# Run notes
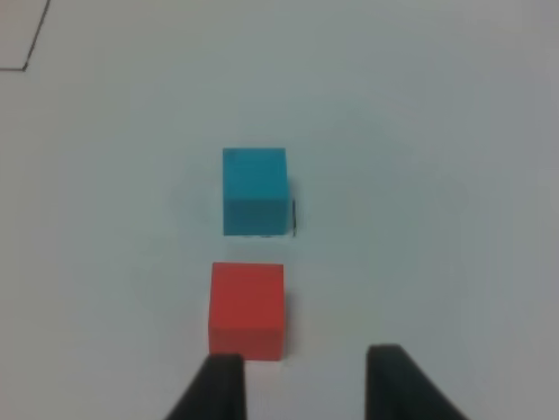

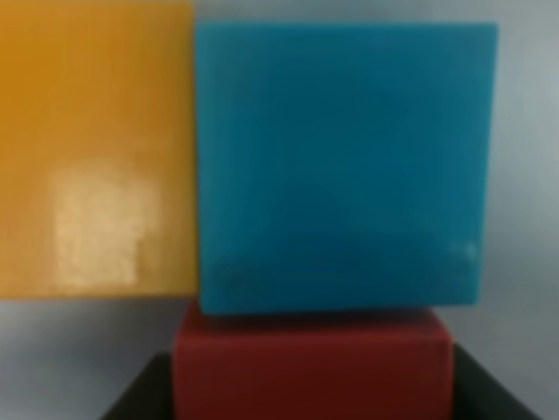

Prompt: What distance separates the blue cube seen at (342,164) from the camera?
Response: 10.5 centimeters.

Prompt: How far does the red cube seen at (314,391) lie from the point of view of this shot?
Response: 11.3 centimeters.

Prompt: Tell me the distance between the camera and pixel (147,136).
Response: 10.5 centimeters.

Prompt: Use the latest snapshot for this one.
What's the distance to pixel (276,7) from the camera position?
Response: 14.1 centimeters.

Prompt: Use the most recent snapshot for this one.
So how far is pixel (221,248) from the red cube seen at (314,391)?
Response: 2.9 centimeters.

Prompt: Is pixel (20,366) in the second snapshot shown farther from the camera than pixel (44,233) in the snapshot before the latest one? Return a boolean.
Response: False

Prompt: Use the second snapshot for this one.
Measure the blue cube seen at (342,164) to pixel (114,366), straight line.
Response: 7.6 centimeters.

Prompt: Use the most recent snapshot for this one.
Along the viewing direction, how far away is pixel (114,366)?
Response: 15.0 centimeters.

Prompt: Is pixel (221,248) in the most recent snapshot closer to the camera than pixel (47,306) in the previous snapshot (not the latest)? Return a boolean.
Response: True

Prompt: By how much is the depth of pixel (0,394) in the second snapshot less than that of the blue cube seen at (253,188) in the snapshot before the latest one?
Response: 26.8 centimeters.

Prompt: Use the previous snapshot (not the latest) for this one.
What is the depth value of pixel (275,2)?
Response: 59.8 centimeters.

